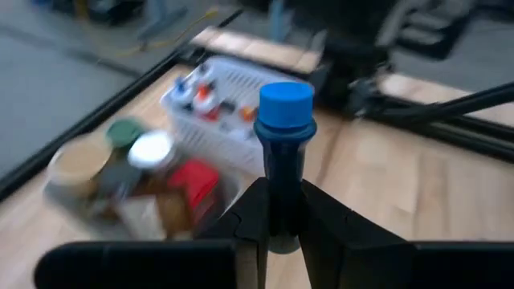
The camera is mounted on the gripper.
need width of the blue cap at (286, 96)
0.016 m

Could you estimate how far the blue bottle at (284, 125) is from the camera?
0.078 m

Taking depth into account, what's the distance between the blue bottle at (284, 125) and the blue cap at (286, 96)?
0.009 m

